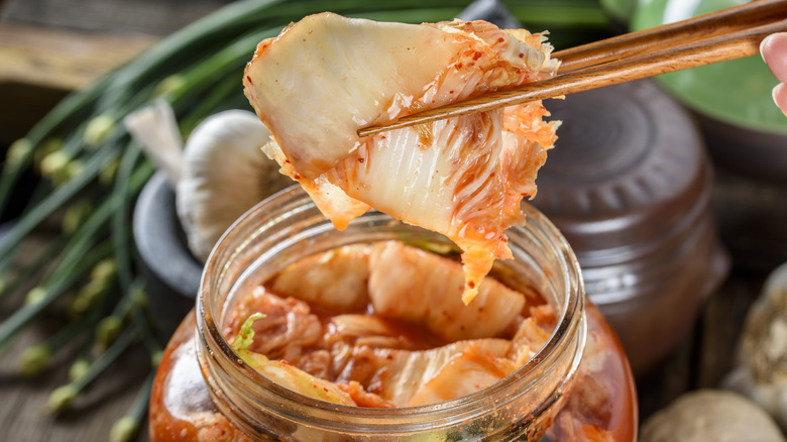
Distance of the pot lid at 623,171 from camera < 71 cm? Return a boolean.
True
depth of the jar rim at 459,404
25.5 cm.
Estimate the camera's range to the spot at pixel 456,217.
27.0 cm.
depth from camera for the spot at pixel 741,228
47.2 cm.
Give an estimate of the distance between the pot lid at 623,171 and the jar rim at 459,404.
16.3 cm.
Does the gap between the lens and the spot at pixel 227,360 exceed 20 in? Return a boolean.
False
